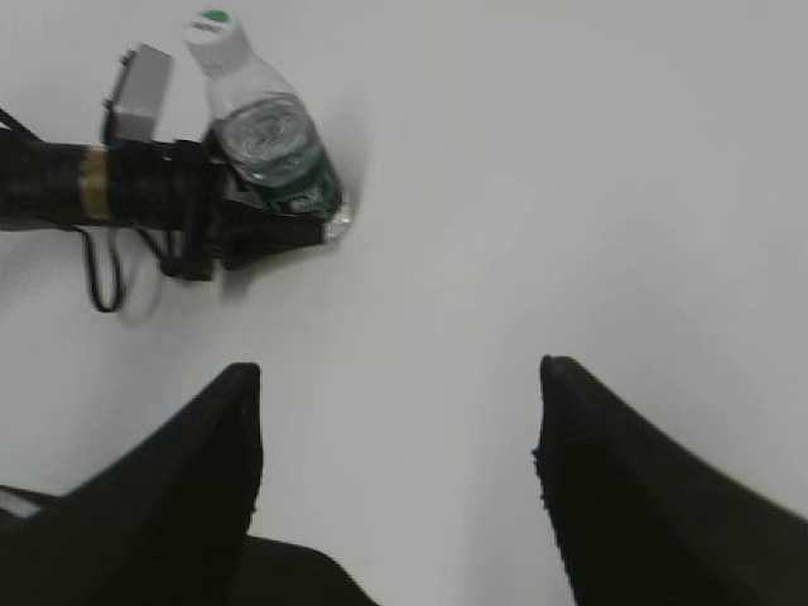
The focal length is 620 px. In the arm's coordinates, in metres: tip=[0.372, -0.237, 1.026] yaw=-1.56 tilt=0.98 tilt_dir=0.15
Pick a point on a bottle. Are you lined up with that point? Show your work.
Bottle: at (273, 145)
Spot straight below the gripper: (489, 565)
Error right in the picture ≈ -0.103 m
Error up in the picture ≈ 0.225 m
Picture right, in the arm's axes = (cos(yaw), sin(yaw)) = (cos(-1.56), sin(-1.56)) = (0.011, -1.000)
Picture up, in the arm's axes = (-sin(yaw), cos(yaw)) = (1.000, 0.011)
Move = error right · picture right + error up · picture up = -0.103 · (0.011, -1.000) + 0.225 · (1.000, 0.011) = (0.224, 0.105) m
Goal = tip + move = (0.372, -0.237) + (0.224, 0.105) = (0.596, -0.132) m
Length of the move = √(0.224² + 0.105²) = 0.247 m
Lined up (within 0.02 m)? 0.247 ≥ 0.02, so no
